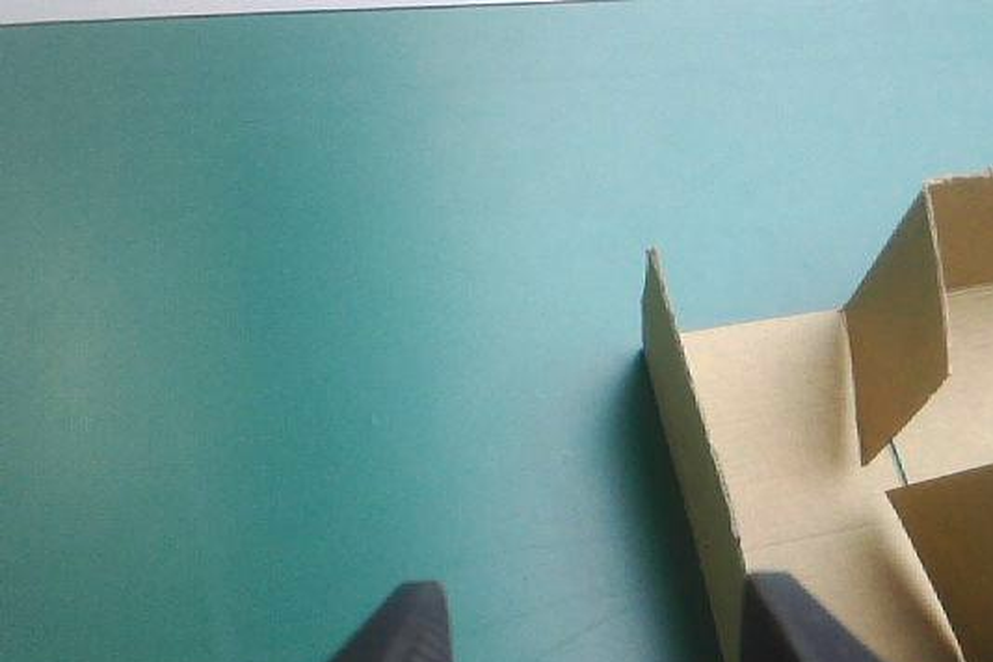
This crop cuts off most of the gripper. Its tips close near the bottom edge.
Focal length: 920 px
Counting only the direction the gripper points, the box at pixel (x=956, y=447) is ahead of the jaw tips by 29 centimeters.
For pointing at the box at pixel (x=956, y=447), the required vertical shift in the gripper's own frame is down.
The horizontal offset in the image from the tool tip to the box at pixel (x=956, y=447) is 17 centimeters right.
